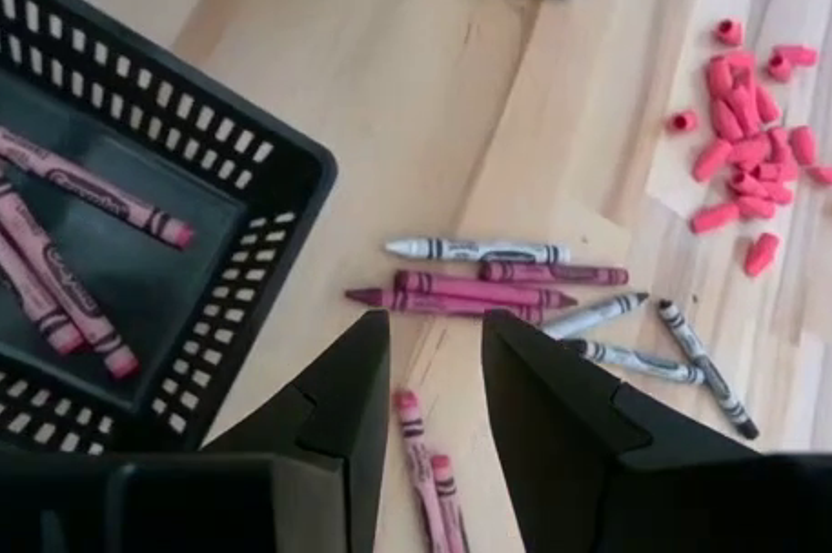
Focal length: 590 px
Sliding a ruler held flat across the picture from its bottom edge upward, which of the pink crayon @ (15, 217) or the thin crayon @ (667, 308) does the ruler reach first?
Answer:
the thin crayon
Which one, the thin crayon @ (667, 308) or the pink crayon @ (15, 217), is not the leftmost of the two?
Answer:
the thin crayon
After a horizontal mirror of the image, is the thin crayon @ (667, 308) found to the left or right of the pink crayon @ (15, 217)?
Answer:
left
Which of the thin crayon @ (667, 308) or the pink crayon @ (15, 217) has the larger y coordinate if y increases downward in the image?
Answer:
the thin crayon
